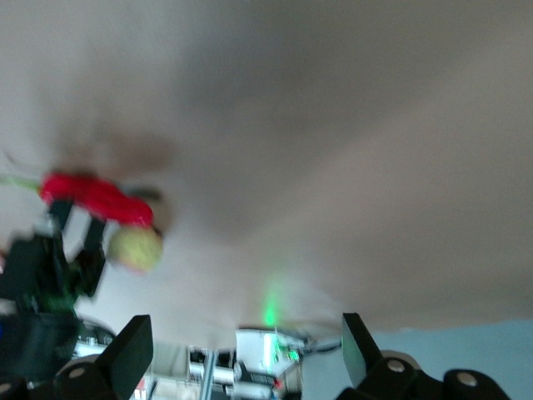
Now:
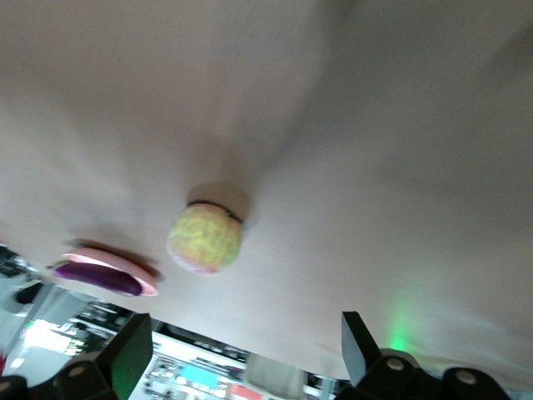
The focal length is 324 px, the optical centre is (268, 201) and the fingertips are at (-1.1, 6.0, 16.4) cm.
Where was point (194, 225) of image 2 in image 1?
[132, 241]
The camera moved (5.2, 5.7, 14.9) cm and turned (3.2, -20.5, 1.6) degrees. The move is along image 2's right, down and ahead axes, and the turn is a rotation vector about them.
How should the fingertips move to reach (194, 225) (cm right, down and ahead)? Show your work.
Same point in image 1: (132, 241)
Lens distortion: small
Without the rotation = (132, 241) rotated by (-3.2, 20.5, -1.6) degrees = (256, 258)
Parallax in x = 256 - 194 = 62 px
Pixels from centre = 256 - 268 = -12 px
Depth = (focal length * move right - pixels from centre * move ahead) / parallax = (324 * 5.2 - (-12) * 14.9) / 62 = (1684.8 - (-178.8)) / 62 = 1863.6 / 62 = 30.1 cm
Right of the camera = (x - centre x) * depth / focal length = (194 - 268) * 30.1 / 324 = -6.9 cm
Down from the camera = (y - centre y) * depth / focal length = (225 - 201) * 30.1 / 324 = 2.2 cm
Offset = (right, down, depth) - fingertips = (-6.9, 2.2, 30.1) - (-1.1, 6.0, 16.4) = (-5.8, -3.8, 13.7) cm
Between the fingers? no
